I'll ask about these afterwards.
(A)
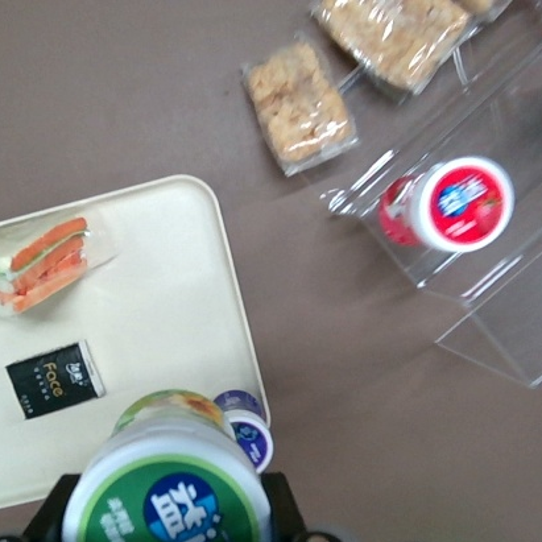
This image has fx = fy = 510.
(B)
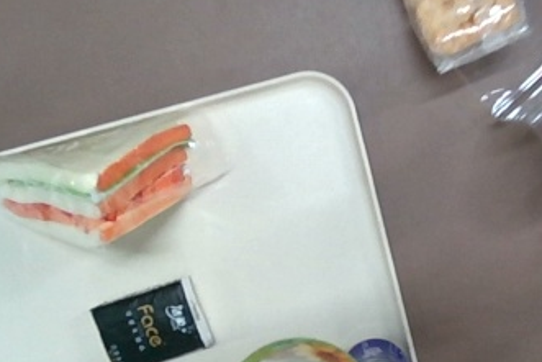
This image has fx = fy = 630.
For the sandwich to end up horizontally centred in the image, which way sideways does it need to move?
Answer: right
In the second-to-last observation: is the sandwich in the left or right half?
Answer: left
